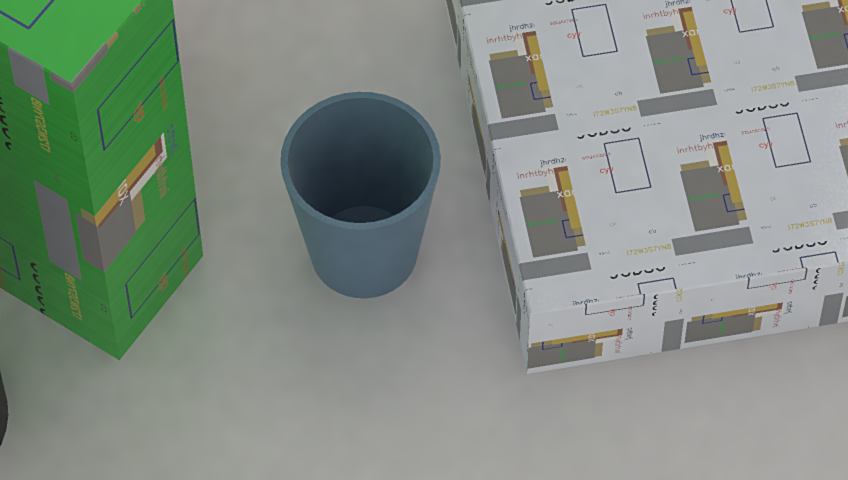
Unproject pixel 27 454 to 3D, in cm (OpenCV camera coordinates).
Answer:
(-16.4, 8.9, 144.9)

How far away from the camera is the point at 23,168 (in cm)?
136.9

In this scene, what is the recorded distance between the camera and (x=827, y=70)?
1.476 m

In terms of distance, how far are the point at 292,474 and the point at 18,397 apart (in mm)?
120

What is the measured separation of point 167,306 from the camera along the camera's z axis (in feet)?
4.864

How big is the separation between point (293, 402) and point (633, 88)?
0.637 ft

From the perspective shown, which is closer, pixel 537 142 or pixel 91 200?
pixel 91 200

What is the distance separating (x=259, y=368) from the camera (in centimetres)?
146.8

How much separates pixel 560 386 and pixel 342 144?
13.6cm

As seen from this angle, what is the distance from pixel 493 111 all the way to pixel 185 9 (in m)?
0.169

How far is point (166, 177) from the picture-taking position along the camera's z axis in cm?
141.0

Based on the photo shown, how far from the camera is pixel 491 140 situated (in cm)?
146.1

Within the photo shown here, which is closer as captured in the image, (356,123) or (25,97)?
(25,97)

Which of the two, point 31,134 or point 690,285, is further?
point 690,285

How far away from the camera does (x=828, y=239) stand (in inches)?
56.54

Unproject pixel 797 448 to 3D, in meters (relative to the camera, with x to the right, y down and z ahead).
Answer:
(0.154, 0.086, 1.449)

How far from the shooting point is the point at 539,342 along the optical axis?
4.733ft
